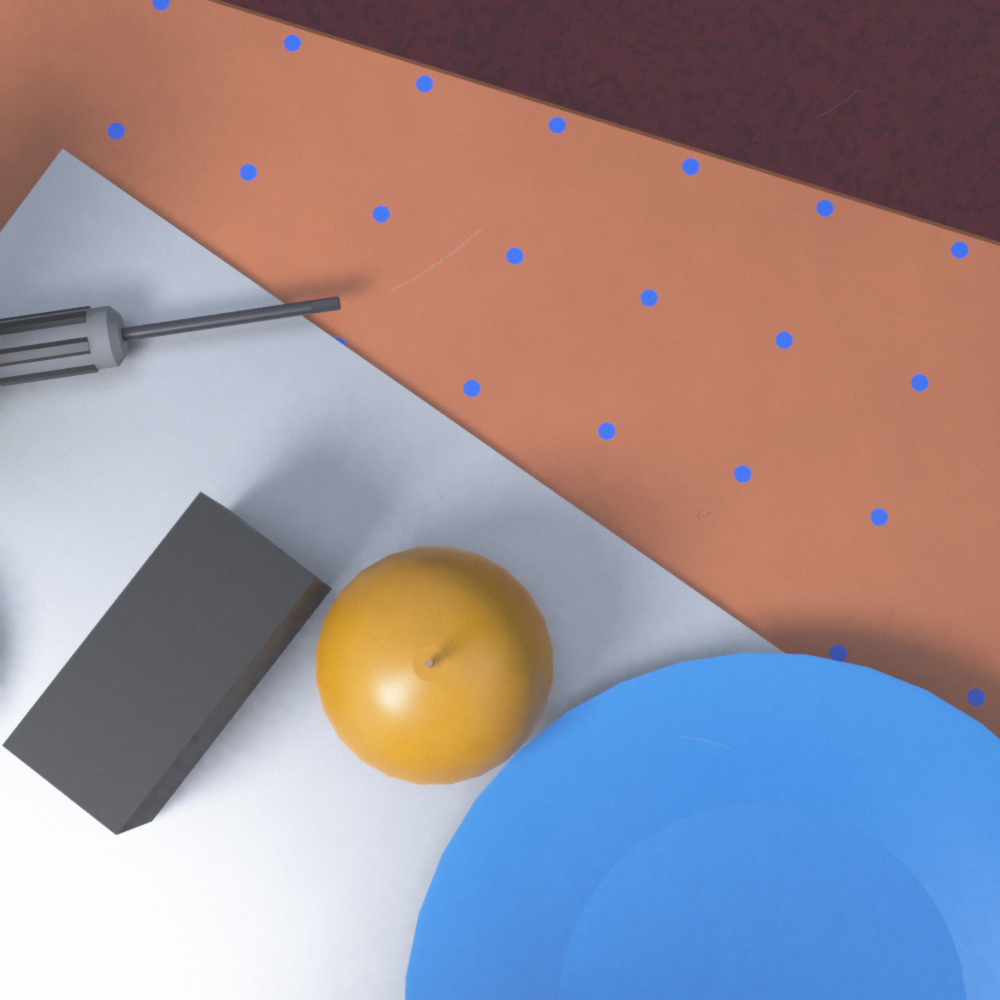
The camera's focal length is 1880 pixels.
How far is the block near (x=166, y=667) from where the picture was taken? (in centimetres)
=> 59.0 cm
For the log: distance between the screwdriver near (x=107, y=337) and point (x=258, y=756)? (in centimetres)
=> 15.2 cm
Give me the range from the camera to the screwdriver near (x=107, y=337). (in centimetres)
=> 63.8 cm
